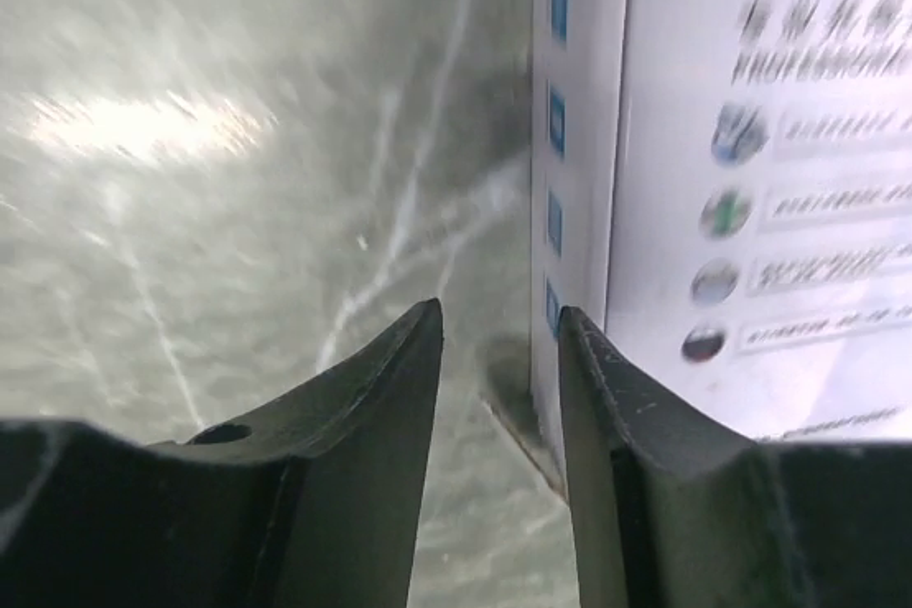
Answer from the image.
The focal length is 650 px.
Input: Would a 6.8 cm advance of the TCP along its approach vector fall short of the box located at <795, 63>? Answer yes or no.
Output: No
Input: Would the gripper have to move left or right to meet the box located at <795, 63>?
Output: Confirmed: right.
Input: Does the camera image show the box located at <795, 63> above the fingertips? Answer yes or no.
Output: Yes.
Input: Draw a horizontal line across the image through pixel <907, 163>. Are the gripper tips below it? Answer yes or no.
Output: Yes.
